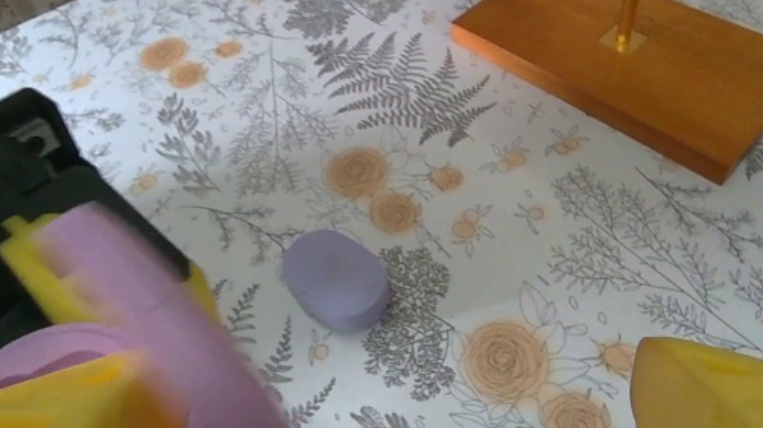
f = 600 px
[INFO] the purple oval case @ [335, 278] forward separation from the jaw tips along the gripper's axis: 7 in
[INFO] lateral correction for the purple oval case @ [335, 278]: Left
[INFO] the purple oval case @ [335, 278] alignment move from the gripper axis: Left by 1 in and down by 5 in
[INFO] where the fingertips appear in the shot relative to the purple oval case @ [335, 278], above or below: Below
